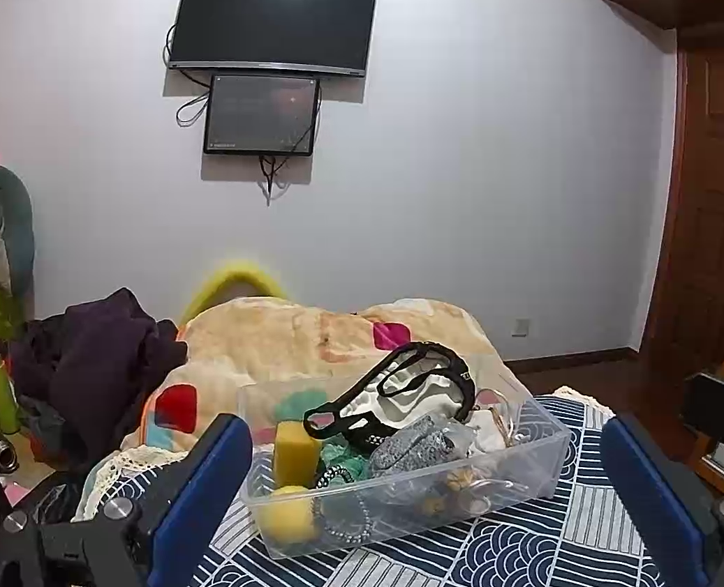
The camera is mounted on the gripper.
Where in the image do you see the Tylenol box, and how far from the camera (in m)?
no Tylenol box in view
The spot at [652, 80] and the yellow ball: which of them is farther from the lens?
spot at [652, 80]
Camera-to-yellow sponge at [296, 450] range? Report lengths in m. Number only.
0.325
